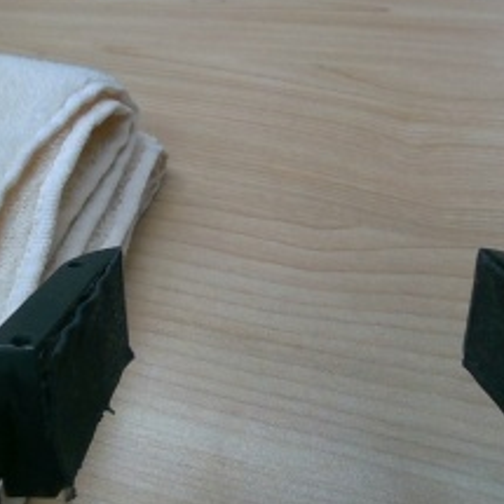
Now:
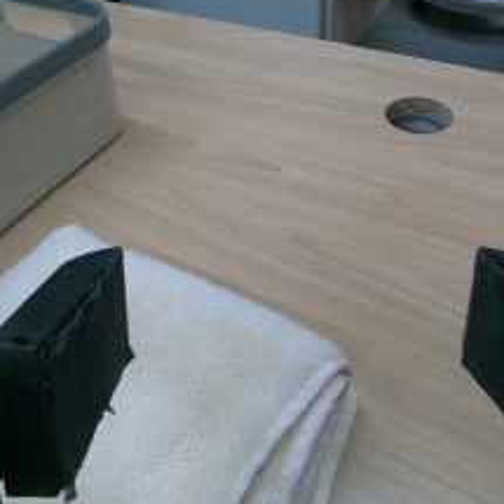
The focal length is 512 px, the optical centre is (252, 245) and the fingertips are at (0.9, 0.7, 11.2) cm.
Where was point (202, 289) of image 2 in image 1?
out of view
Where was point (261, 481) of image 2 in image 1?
[16, 205]
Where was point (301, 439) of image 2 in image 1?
[62, 154]
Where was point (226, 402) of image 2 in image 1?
out of view
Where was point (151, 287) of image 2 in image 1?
out of view
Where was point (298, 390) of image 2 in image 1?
[57, 109]
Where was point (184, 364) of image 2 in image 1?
out of view
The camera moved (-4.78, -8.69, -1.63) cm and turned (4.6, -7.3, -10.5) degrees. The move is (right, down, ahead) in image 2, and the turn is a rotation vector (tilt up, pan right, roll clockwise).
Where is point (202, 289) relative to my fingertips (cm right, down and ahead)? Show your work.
In image 1: out of view, so can't triangulate
Estimated depth: about 21.1 cm
Right of the camera = (x - centre x) * depth / focal length = (202 - 252) * 21.1 / 512 = -2.1 cm
Down from the camera = (y - centre y) * depth / focal length = (289 - 245) * 21.1 / 512 = 1.8 cm
From the fingertips = (right, down, depth) - fingertips = (-2.1, 1.8, 21.1) - (0.9, 0.7, 11.2) = (-3.0, 1.1, 9.9) cm
Would closing now pinch that exact spot? no
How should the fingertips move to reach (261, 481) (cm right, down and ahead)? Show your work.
In image 1: (16, 205)
Lens distortion: small
Corrected for the turn = (16, 205) rotated by (-4.6, 7.3, 10.5) degrees = (99, 213)
Shift in y = 213 - 481 = -268 px
Pixels from centre = 213 - 245 = -32 px
Depth = (focal length * move down - pixels from centre * move ahead) / shift = (512 * (-8.69) - (-32) * (-1.63)) / (-268) = (-4449.28 - 52.16) / (-268) = -4501.44 / (-268) = 16.8 cm
Right of the camera = (x - centre x) * depth / focal length = (261 - 252) * 16.8 / 512 = 0.3 cm
Down from the camera = (y - centre y) * depth / focal length = (481 - 245) * 16.8 / 512 = 7.7 cm
From the fingertips = (right, down, depth) - fingertips = (0.3, 7.7, 16.8) - (0.9, 0.7, 11.2) = (-0.6, 7.0, 5.6) cm
Would closing now pinch that exact spot? no
